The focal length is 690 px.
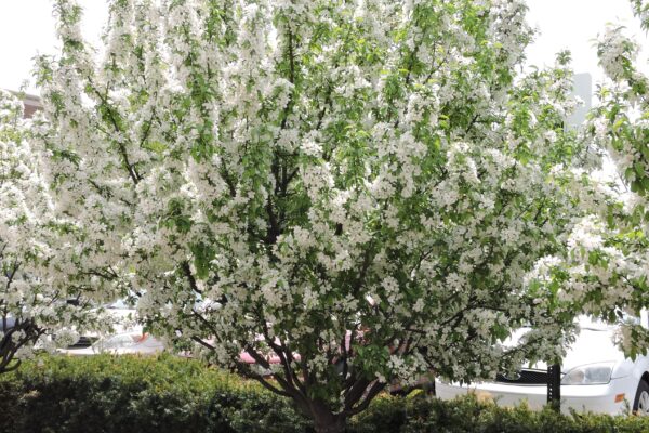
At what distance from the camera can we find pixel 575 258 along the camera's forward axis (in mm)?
3754

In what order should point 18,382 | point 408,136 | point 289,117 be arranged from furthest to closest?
point 18,382
point 289,117
point 408,136

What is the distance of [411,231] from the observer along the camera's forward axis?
434 centimetres

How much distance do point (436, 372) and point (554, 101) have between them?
255cm

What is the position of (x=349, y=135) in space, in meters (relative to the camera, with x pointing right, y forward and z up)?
(0.16, 4.35, 0.51)

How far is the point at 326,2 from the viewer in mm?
5242

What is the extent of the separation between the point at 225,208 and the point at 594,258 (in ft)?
7.37

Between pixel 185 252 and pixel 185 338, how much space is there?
94cm

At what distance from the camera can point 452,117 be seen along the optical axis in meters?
4.74

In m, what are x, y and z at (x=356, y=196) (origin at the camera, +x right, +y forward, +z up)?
(0.20, 4.29, 0.13)

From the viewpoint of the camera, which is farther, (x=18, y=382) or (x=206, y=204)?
(x=18, y=382)

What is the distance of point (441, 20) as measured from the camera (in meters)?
4.84

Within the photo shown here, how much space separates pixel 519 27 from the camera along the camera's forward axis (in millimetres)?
5391

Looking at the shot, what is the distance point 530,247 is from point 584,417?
1694 mm

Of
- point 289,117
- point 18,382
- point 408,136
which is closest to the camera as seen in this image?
point 408,136

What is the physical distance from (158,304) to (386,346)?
169cm

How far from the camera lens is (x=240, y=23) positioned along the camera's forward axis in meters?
5.07

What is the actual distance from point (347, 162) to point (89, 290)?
8.47 ft

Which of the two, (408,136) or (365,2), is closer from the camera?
(408,136)

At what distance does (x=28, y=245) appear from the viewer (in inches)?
211

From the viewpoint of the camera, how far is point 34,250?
5305 millimetres

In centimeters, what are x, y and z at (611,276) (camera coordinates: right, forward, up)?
(149, 356, -31)

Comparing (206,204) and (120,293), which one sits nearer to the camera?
(206,204)
